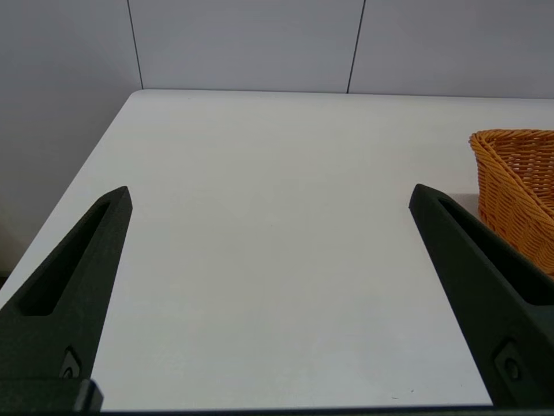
Report the depth value at the spot at pixel column 199, row 231. Use a full sentence. Looking through the camera, the spot at pixel column 199, row 231 is about 16.1 in away.
From where the camera stands, is the spot at pixel column 118, row 275 or the spot at pixel column 56, row 116 closer? Use a full sentence. In this photo, of the spot at pixel column 118, row 275 and the spot at pixel column 56, row 116, the one closer to the camera is the spot at pixel column 118, row 275.
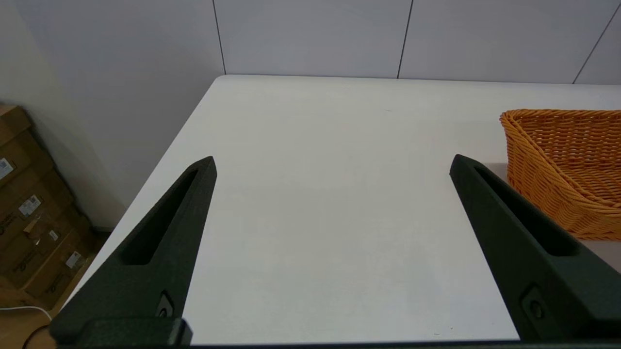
Report the depth value at the spot at pixel column 444, row 240. Use a full sentence. Looking through the camera, the spot at pixel column 444, row 240 is about 14.5 in away.
From where the camera stands, is the spot at pixel column 150, row 87 or the spot at pixel column 172, row 283 closer? Use a full sentence. In this photo, of the spot at pixel column 150, row 87 and the spot at pixel column 172, row 283, the one closer to the camera is the spot at pixel column 172, row 283.
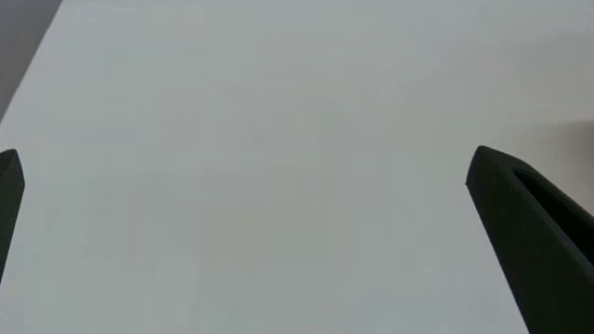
Report the depth value at the spot at pixel column 126, row 269. Use a full sentence. Looking through the camera, the spot at pixel column 126, row 269 is about 15.2 in away.
From where the camera stands, is the spot at pixel column 574, row 132 or the spot at pixel column 538, row 204 closer? Use a full sentence. In this photo, of the spot at pixel column 574, row 132 and the spot at pixel column 538, row 204, the one closer to the camera is the spot at pixel column 538, row 204.
